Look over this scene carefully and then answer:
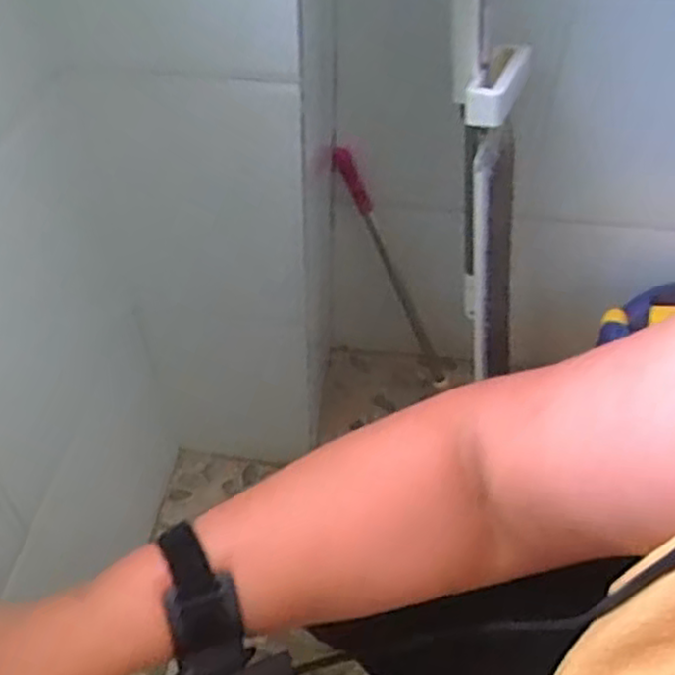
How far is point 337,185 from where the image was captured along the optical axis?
0.969 meters

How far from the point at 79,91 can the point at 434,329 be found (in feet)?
2.064

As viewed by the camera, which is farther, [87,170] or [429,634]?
[87,170]

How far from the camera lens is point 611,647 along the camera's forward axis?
28.8 cm

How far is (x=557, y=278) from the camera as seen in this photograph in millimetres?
1031

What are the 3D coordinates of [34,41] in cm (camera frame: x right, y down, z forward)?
(-30.5, -29.8, 72.7)

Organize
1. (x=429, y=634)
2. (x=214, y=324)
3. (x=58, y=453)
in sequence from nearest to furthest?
(x=429, y=634)
(x=214, y=324)
(x=58, y=453)

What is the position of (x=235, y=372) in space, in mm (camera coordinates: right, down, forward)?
(-143, 49, 1015)

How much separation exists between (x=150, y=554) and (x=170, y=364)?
663 millimetres

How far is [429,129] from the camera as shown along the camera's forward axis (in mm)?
1094

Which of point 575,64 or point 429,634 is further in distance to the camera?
point 575,64

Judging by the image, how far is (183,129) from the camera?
29.84 inches

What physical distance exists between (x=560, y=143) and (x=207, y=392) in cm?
58.4

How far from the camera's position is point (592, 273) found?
103.0cm

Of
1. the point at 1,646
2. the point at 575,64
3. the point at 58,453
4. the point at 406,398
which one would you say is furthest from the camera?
the point at 406,398

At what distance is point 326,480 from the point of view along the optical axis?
1.283 ft

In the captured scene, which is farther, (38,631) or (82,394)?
(82,394)

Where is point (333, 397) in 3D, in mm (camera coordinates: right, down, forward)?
(-7, 96, 1144)

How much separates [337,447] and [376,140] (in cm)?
80.9

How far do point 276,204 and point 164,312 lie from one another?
0.869 feet

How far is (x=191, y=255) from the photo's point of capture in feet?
2.964

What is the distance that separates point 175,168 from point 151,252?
0.141 m

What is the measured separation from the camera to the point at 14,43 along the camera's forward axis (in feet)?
2.415
